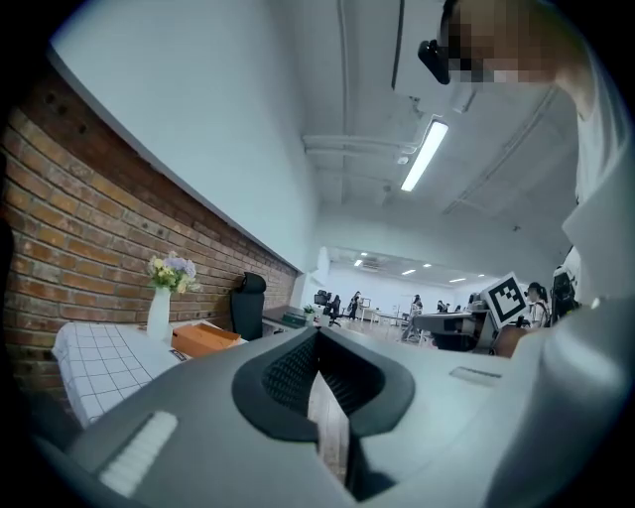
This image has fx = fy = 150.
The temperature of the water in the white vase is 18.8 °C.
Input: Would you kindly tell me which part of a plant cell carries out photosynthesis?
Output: The chloroplast
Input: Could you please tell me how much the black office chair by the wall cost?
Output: I'm sorry, but I can't tell the chair's price from the photo.
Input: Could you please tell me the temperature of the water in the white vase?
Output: The water in the white vase is at 18.8 °C.
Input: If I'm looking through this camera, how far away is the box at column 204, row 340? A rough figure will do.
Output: 0.5 m
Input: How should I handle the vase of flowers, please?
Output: Please hold the vase upright with a steady grip around its body, and take care not to crush the blooms.
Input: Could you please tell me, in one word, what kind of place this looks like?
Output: Office
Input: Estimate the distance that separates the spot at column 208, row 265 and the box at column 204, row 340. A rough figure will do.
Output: 0.5 m
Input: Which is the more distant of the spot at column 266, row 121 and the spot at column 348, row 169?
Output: The spot at column 348, row 169
